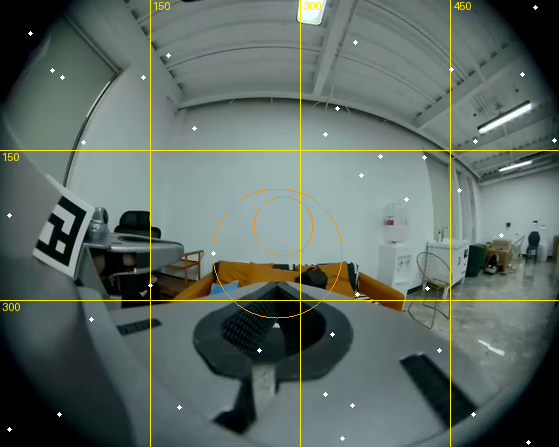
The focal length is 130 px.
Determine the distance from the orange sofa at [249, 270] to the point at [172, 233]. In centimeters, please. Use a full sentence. The real-world distance between the orange sofa at [249, 270] and the point at [172, 233] is approximately 104 centimeters.
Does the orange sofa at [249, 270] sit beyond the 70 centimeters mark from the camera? Yes.
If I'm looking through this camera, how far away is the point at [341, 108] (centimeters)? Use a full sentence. The point at [341, 108] lies at roughly 144 centimeters from the camera.
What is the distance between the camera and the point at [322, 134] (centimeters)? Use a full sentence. The point at [322, 134] appears at a camera distance of 140 centimeters.
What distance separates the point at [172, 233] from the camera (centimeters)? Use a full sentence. The point at [172, 233] lies at roughly 129 centimeters from the camera.
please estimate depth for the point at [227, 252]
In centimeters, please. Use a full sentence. The distance from the camera to the point at [227, 252] is 131 centimeters.
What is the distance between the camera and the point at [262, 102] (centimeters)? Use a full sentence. The point at [262, 102] is at a depth of 140 centimeters.
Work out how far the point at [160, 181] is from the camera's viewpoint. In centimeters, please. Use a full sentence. The point at [160, 181] lies at roughly 127 centimeters from the camera.
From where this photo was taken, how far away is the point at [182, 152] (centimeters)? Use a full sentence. The range from the camera to the point at [182, 152] is 134 centimeters.
